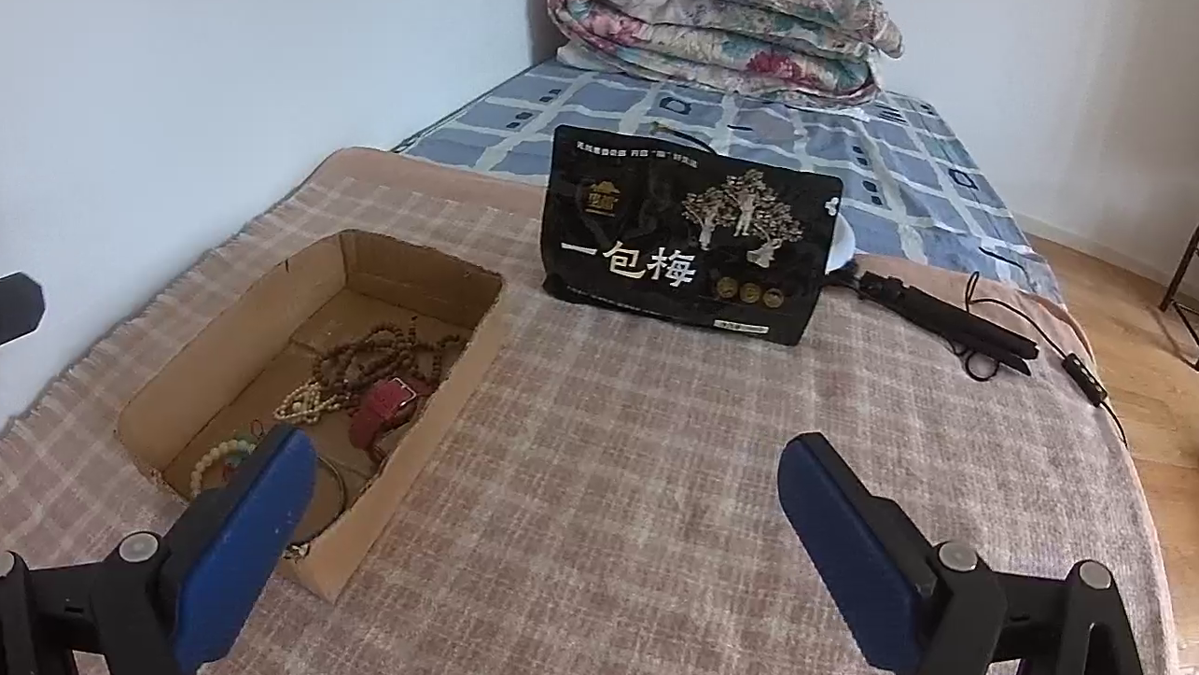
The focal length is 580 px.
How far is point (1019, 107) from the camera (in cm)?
121.7
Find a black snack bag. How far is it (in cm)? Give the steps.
Pixel: (691, 236)
Opposite edges: (543, 205), (829, 264)
Span in the image = sqrt((829 - 543)**2 + (264 - 205)**2) = 292 px
Real span ~ 23.8 cm
Depth = focal length * real span / span in the image = 580 * 23.8 / 292 = 47.3 cm
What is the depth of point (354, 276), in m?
0.484
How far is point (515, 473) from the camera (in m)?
0.349
